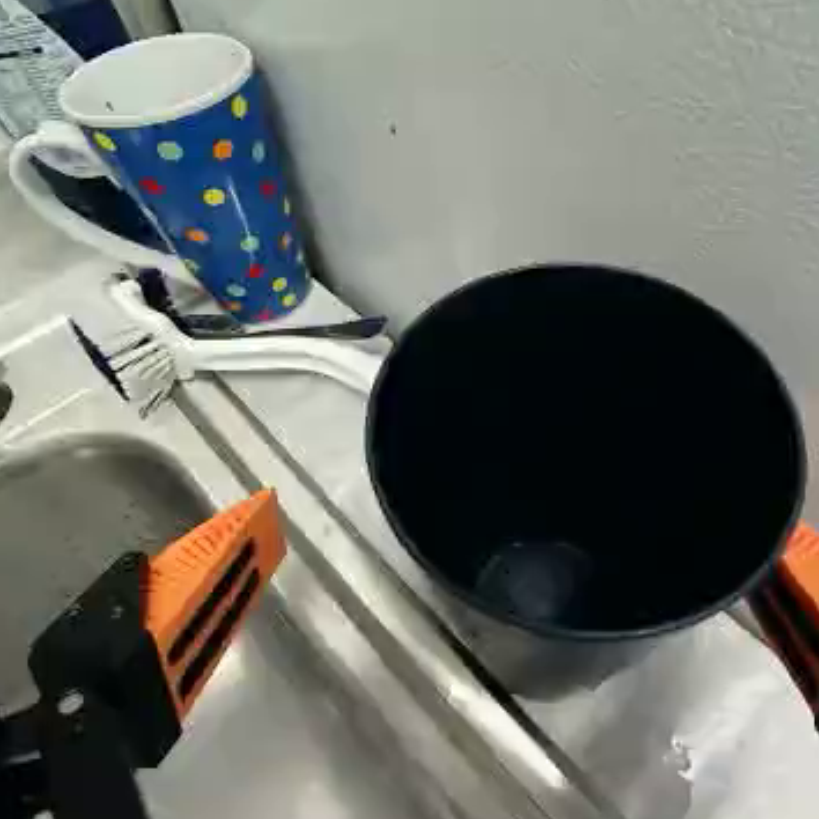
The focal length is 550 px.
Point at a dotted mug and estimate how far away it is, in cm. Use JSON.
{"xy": [165, 119], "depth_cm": 24.1}
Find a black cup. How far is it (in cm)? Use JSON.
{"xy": [588, 454], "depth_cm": 18.9}
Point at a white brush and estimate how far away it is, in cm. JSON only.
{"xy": [144, 357], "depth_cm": 29.4}
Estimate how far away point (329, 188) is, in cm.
30.8
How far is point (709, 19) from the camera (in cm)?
11.6
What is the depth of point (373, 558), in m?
0.265
